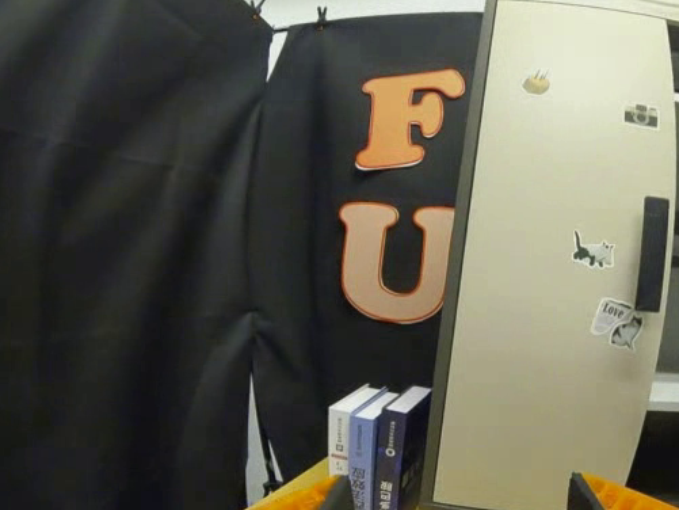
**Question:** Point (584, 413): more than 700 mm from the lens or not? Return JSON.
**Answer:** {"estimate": false}

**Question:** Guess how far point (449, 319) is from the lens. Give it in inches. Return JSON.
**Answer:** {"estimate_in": 20.0}

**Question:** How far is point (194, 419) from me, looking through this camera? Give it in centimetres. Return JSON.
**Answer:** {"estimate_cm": 104.2}

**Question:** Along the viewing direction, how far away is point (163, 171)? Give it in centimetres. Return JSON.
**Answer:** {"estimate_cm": 91.6}

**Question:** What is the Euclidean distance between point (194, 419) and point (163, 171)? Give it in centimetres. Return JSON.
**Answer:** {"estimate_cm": 69.7}

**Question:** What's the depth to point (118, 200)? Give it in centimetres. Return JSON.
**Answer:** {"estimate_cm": 80.2}

